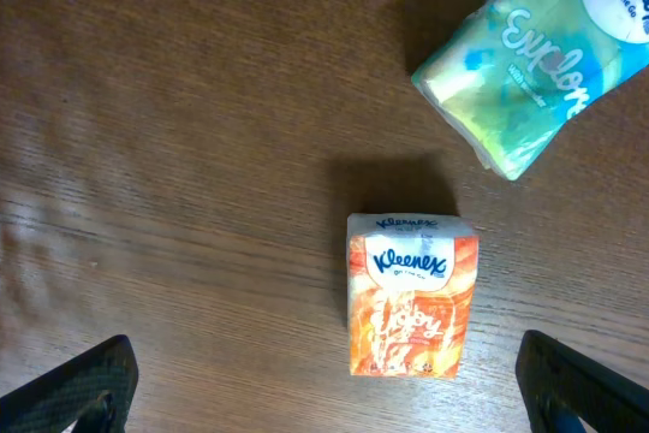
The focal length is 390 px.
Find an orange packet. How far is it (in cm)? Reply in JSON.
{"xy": [412, 250], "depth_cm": 15.5}
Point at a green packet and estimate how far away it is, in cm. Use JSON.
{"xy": [537, 54], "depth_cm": 12.7}
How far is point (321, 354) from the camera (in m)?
0.213
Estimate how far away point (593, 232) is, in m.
0.182
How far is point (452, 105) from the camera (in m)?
0.137
